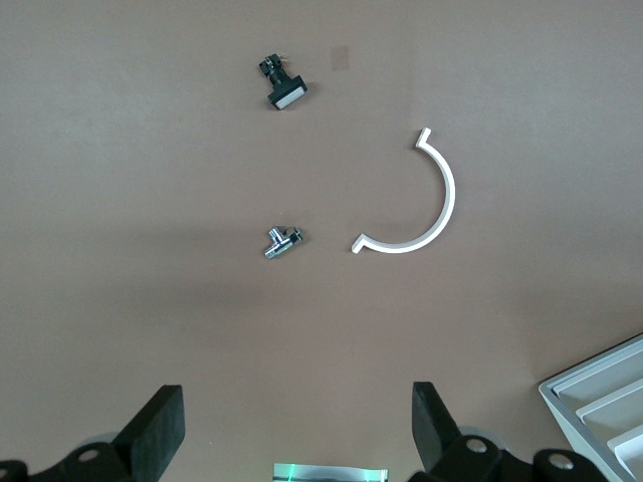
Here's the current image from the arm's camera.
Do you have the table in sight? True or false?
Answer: True.
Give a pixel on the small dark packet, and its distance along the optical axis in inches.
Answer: I can't answer that: there isn't a small dark packet in the photo.
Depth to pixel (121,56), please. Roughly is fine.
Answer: Close to 21 in.
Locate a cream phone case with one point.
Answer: I can't spot any cream phone case.
